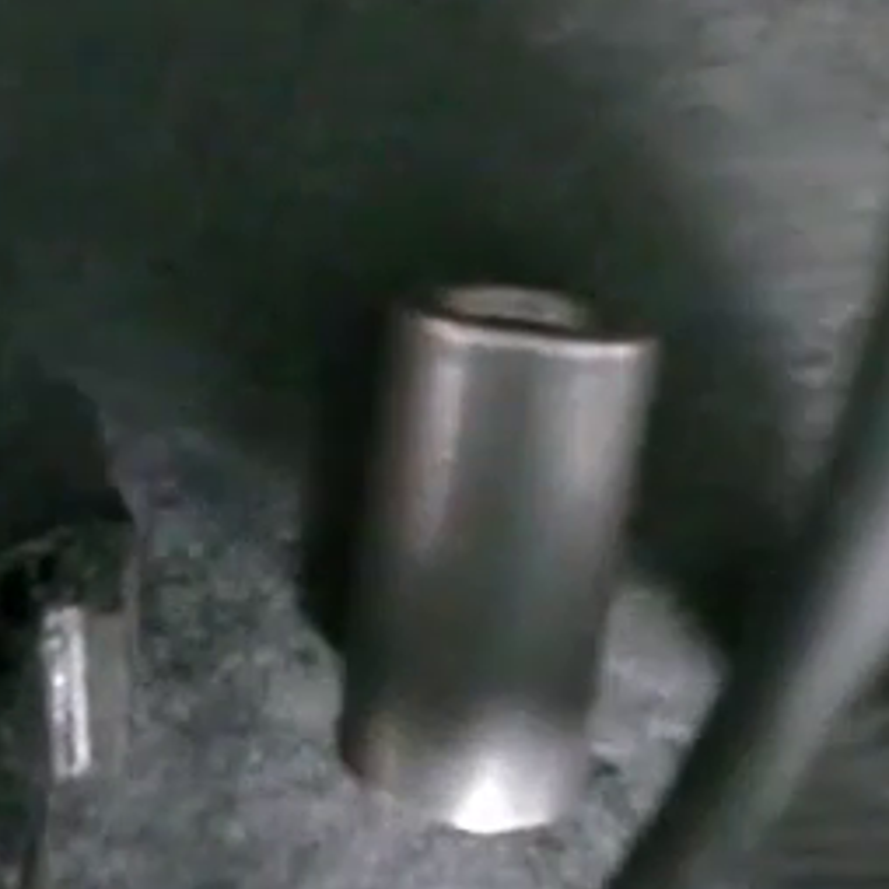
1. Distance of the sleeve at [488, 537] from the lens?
9.6 centimeters or so.
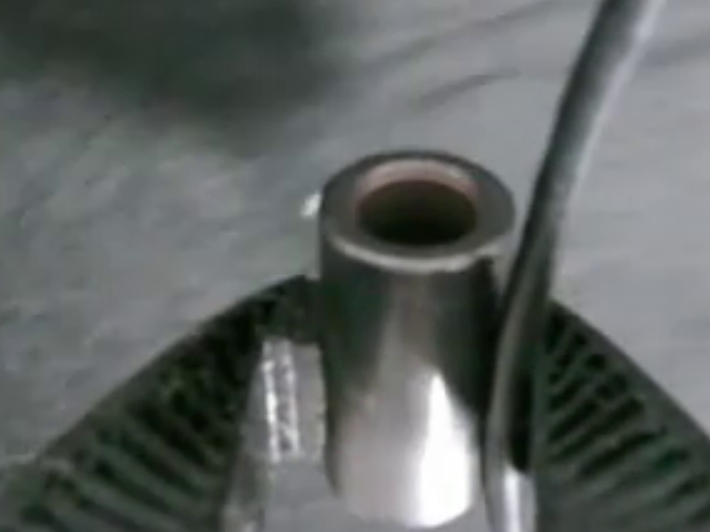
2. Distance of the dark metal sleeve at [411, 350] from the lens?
11.0 centimeters or so.
